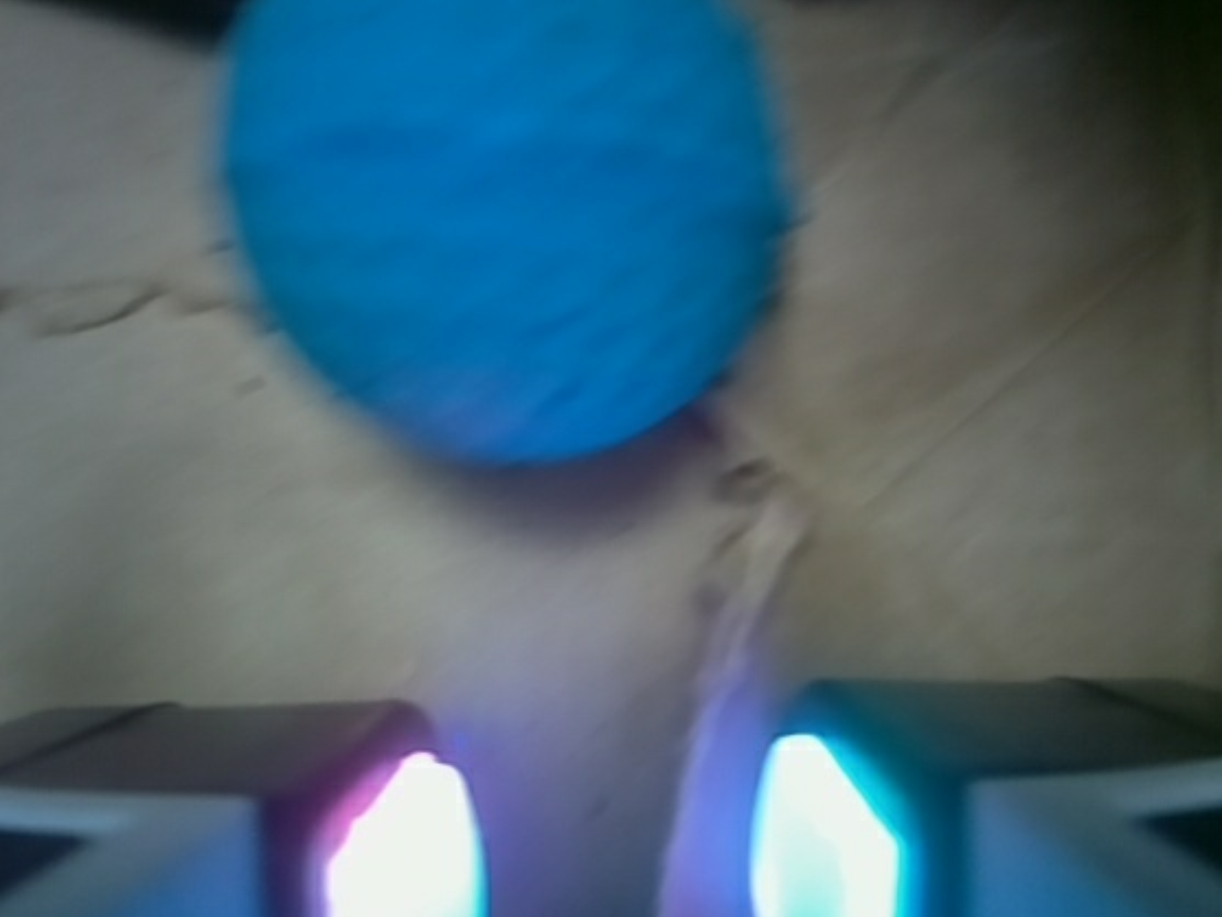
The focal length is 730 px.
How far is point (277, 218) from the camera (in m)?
0.04
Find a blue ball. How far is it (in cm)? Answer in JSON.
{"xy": [503, 189], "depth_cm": 3.6}
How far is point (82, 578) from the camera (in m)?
0.07
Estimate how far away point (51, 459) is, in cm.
6.8
